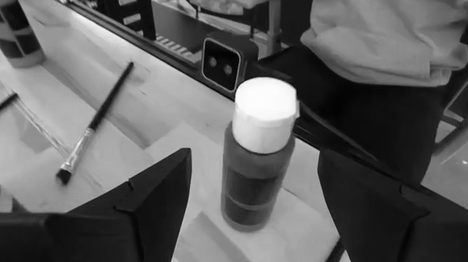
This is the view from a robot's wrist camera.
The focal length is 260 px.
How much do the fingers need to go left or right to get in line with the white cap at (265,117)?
0.002 m right
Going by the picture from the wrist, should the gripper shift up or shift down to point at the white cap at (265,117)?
Up
